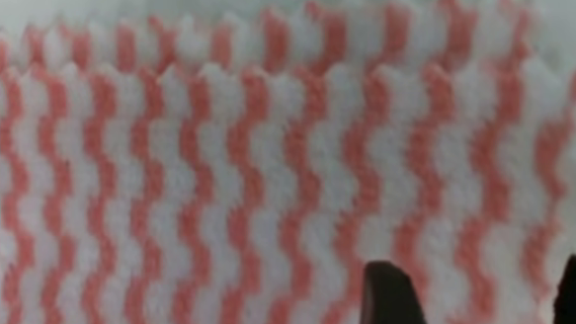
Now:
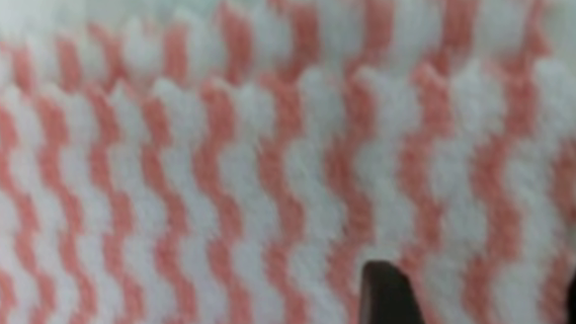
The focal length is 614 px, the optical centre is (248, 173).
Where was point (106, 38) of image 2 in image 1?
[162, 33]
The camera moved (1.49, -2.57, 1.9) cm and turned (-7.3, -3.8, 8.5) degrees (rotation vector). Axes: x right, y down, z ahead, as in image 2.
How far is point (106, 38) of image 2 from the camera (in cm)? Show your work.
In image 1: (162, 33)
Lens distortion: small
With the camera's turn undone = (162, 33) rotated by (7.3, 3.8, -8.5) degrees = (175, -39)
Shift in y = -39 - 38 = -77 px
Pixels from centre = -39 - 173 = -212 px
Depth = (focal length · move down - pixels from centre · move ahead) / shift = (614 · (-2.57) - (-212) · 1.9) / (-77) = (-1577.98 - (-402.8)) / (-77) = -1175.18 / (-77) = 15.3 cm
